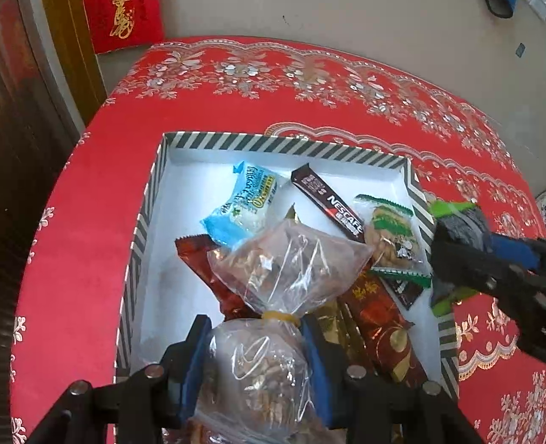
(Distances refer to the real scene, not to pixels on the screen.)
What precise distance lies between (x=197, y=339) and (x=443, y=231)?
0.123 m

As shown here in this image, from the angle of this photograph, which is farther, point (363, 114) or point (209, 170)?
point (363, 114)

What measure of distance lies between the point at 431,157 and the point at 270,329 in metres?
0.338

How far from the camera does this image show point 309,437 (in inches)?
2.97

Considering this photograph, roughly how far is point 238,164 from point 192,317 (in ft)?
0.414

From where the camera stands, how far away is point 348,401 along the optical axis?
0.206ft

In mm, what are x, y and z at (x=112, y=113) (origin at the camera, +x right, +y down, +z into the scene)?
(-194, -142, 260)

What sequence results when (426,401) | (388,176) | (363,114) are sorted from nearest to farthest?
(426,401)
(388,176)
(363,114)

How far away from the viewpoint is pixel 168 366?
71 millimetres

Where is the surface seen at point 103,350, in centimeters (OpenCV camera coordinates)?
(-11.7, 8.6, 13.6)

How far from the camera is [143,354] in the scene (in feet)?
0.456

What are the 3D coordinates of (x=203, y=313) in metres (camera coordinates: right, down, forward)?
(-0.046, 0.060, 0.161)

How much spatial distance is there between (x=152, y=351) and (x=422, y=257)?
21.6 centimetres

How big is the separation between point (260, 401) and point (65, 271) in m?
0.184

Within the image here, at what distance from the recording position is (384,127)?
0.318m

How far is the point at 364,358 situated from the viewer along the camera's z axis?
13.1 cm

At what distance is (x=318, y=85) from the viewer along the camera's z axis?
1.136ft

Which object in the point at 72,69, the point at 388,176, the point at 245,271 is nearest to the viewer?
the point at 245,271

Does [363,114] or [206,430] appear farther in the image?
[363,114]

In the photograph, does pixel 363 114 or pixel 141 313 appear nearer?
pixel 141 313

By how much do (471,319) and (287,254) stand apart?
0.744 feet

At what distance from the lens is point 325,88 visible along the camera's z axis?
1.127ft

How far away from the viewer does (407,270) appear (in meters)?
0.177
